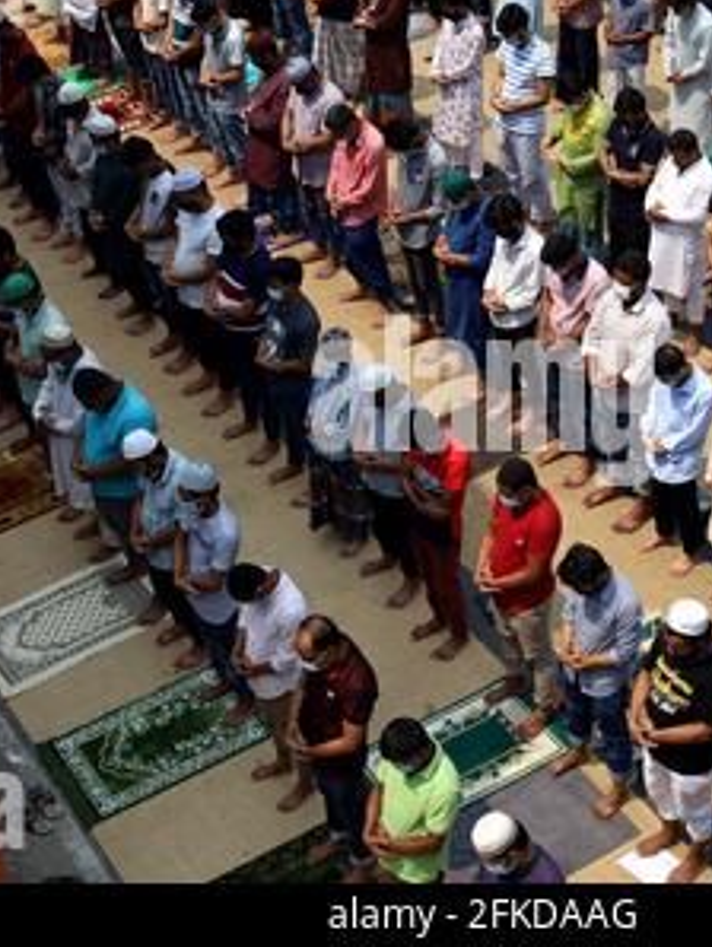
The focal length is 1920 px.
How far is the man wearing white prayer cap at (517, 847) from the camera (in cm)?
748.4
